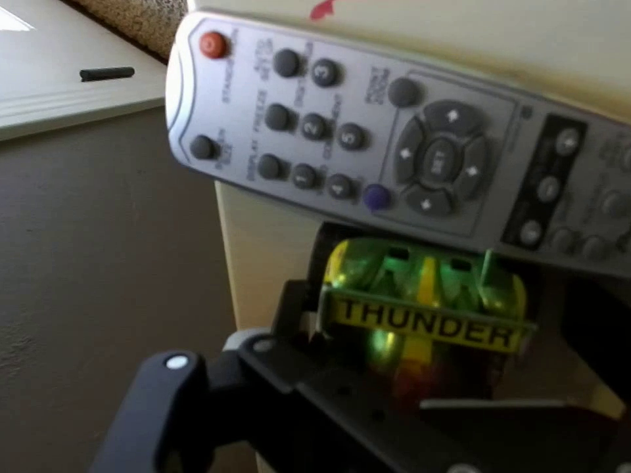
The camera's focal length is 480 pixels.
**the depth at the car seen at (422, 279)?
a. 125 mm
b. 341 mm
c. 206 mm**
a

**Tell me the distance between the camera and the grey remote seen at (379, 112).
a. 119 mm
b. 204 mm**
a

**Looking at this photo, what's the depth of the surface at (97, 97)?
a. 1317 mm
b. 612 mm**
b

**Using depth, how far is the wall seen at (77, 276) from the tabletop seen at (274, 239)?
a. 242 mm
b. 474 mm**
a

**Compute the depth of the wall seen at (77, 276) in camera coordinates.
a. 146 mm
b. 95 mm
c. 347 mm
d. 225 mm**
c

**Length of the straight line joining the surface at (532, 252) and the grey remote seen at (379, 112)?
a. 24 mm
b. 54 mm
c. 11 mm
d. 118 mm**
b

**depth of the tabletop seen at (274, 239)
a. 160 mm
b. 404 mm
c. 254 mm**
a

